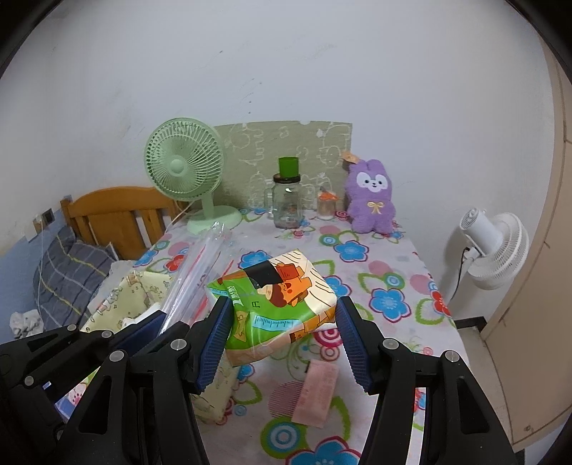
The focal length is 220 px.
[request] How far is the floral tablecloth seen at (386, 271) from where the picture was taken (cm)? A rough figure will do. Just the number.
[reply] 42
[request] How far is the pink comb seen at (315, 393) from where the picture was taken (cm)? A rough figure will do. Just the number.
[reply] 22
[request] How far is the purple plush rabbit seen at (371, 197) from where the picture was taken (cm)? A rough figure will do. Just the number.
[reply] 54
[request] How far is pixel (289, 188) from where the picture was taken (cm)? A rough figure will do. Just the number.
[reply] 54
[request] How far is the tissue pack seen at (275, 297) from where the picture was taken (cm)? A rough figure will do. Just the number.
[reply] 12
